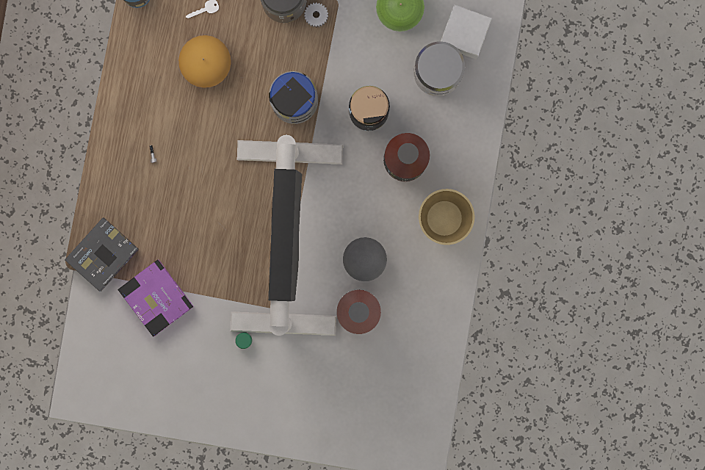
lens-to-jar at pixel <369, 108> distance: 3.83 metres
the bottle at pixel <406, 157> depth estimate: 3.76 metres
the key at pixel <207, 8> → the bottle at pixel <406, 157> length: 0.43 metres
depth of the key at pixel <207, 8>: 3.96 metres
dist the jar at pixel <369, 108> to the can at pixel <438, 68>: 0.12 metres
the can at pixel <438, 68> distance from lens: 3.86 metres
